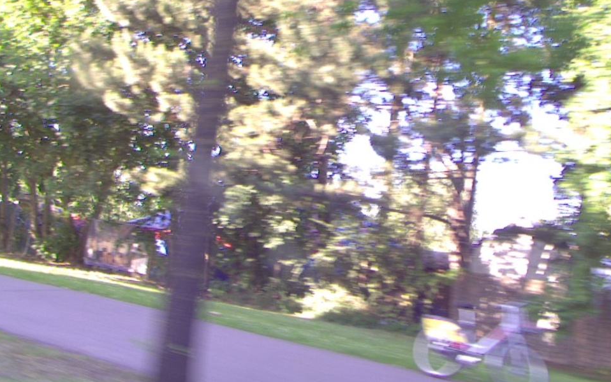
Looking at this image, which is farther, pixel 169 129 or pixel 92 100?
pixel 169 129

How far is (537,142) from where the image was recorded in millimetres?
10833

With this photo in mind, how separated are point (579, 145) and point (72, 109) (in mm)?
12974

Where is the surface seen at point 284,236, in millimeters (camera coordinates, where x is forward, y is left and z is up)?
(17290, 565, -1209)

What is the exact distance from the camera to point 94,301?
10.6m

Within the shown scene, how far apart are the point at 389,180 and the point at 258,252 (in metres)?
4.65

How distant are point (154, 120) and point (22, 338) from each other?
9743 millimetres

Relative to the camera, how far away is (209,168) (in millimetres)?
3836

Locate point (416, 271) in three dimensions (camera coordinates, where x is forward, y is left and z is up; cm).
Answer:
(1775, -321, -221)

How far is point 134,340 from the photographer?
25.0 feet

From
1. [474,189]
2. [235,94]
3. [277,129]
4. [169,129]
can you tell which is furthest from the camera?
[169,129]

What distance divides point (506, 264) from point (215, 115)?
1557 centimetres

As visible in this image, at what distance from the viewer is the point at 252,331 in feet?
30.6

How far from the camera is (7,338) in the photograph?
23.1 feet

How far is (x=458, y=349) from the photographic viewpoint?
7.17 meters

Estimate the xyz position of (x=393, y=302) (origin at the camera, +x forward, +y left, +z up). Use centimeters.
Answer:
(1749, -250, -304)

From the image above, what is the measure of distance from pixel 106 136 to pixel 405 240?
8.54m

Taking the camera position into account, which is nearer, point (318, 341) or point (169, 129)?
point (318, 341)

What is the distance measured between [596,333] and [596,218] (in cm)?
416

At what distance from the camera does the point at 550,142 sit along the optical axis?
11198mm

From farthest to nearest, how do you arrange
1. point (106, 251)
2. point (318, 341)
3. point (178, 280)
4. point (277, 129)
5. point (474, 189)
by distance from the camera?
1. point (106, 251)
2. point (474, 189)
3. point (277, 129)
4. point (318, 341)
5. point (178, 280)

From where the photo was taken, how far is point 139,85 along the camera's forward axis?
56.3ft

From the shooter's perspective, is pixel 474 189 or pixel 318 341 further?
pixel 474 189
